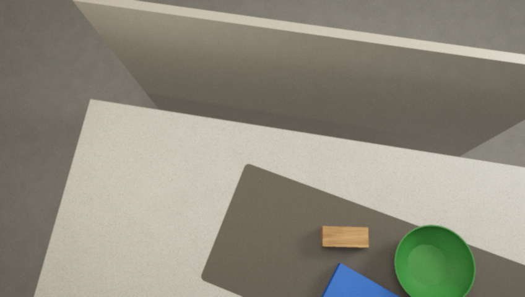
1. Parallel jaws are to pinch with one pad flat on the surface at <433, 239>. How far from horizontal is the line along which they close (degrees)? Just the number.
49
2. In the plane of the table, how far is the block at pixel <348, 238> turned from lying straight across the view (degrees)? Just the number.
2
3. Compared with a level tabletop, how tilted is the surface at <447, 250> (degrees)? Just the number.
40
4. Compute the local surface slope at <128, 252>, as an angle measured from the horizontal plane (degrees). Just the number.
0
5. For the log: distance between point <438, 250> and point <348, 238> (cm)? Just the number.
19.4
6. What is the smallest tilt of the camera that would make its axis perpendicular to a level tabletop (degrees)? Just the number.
14
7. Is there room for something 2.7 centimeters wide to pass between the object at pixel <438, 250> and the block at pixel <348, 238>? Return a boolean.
True
